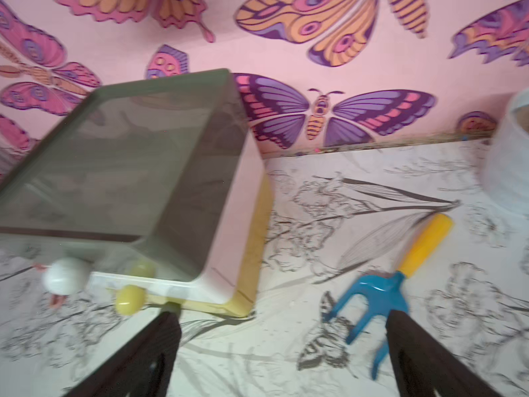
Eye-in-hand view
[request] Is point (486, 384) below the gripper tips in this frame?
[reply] Yes.
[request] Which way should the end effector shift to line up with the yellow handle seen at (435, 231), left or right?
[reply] Right, I think.
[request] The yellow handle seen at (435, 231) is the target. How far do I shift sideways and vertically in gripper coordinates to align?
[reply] The gripper should go 8.0 in right and 3.3 in down.
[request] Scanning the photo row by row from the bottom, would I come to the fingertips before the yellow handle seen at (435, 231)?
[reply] Yes.
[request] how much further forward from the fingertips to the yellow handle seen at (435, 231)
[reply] About 7.4 in along the axis.
